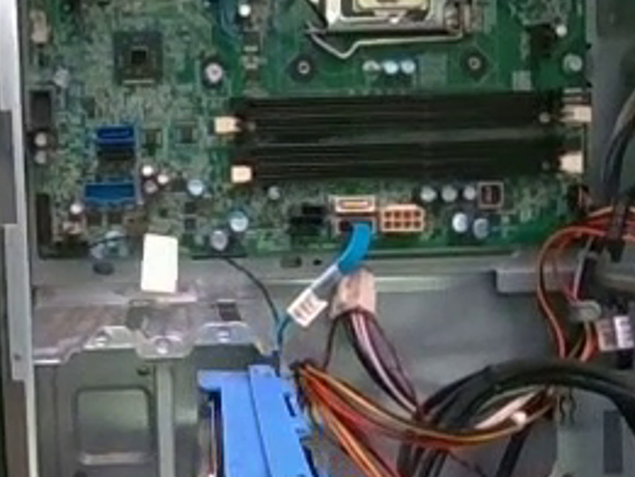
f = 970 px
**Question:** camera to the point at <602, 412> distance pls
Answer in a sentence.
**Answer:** The range from the camera to the point at <602, 412> is 402 mm.

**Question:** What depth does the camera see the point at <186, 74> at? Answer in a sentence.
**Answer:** The point at <186, 74> is at a depth of 415 mm.

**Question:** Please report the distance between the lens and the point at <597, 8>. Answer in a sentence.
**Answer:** The point at <597, 8> is at a depth of 448 mm.

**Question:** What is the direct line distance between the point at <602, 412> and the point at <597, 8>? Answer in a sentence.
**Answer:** A string stretched from the point at <602, 412> to the point at <597, 8> would measure 179 mm.

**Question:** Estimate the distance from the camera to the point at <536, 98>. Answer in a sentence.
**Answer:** From the lens, the point at <536, 98> is about 432 mm away.

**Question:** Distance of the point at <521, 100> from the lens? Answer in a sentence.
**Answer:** The point at <521, 100> sits 431 mm from the camera.

